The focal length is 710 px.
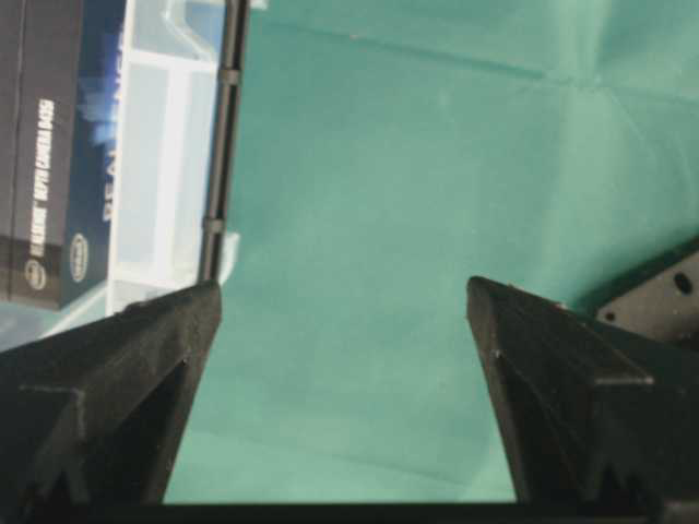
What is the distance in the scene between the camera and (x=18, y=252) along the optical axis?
0.281 metres

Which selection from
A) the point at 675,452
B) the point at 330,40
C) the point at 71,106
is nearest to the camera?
the point at 675,452

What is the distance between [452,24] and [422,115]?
4.7 cm

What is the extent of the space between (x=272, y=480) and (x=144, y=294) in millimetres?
242

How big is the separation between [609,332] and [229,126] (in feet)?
0.656

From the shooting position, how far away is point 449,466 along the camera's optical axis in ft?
1.406

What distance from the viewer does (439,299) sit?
1.309 feet

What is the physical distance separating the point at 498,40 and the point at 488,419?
212 millimetres

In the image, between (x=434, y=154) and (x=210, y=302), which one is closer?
(x=210, y=302)

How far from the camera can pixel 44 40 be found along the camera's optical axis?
10.17 inches

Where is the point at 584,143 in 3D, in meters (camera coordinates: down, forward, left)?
(-0.066, 0.369, -0.124)

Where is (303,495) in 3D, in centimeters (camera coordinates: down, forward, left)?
(14.0, 44.3, 2.7)

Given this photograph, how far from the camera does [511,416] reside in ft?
0.425

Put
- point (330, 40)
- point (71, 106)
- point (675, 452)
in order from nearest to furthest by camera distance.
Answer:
point (675, 452)
point (71, 106)
point (330, 40)

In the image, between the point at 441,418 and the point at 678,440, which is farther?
the point at 441,418

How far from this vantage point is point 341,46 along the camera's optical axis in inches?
14.36

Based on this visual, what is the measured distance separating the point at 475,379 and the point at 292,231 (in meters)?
0.136

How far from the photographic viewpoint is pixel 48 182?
27.3 centimetres

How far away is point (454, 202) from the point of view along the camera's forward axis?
0.383 m

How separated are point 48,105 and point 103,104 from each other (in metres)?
0.023

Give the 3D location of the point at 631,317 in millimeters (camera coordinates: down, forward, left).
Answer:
(24, 369, -149)

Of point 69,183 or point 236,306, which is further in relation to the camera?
point 236,306

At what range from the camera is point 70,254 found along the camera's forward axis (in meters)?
0.288
